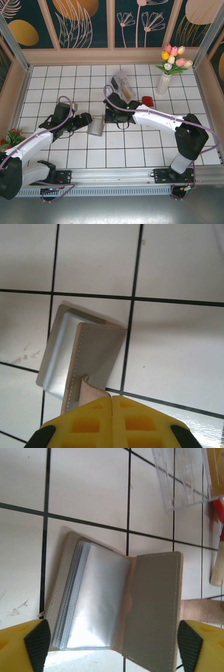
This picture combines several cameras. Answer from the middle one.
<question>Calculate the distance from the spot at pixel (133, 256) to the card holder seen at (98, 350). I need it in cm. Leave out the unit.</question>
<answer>10.6</answer>
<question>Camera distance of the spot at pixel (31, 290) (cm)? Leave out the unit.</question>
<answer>23.0</answer>
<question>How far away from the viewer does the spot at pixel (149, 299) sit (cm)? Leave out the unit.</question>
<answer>18.4</answer>
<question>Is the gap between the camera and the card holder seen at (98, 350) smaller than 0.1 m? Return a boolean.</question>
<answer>false</answer>
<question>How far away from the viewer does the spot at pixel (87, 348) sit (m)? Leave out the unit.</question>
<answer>0.131</answer>
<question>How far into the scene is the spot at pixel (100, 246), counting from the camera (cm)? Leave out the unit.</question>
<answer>19.9</answer>
